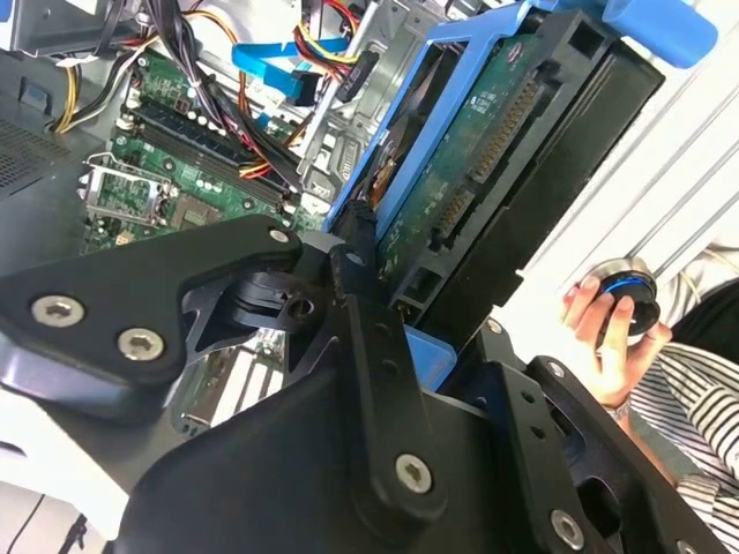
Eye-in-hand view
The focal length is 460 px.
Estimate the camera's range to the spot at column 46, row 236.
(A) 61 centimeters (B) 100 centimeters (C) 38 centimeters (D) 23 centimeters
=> (C) 38 centimeters
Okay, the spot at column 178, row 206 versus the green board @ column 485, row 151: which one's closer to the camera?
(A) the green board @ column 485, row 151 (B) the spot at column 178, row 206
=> (A) the green board @ column 485, row 151
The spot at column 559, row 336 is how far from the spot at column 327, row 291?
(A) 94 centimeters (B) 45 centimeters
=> (B) 45 centimeters
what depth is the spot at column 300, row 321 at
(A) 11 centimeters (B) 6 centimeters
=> (A) 11 centimeters
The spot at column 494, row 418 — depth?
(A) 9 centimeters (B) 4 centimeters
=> (A) 9 centimeters
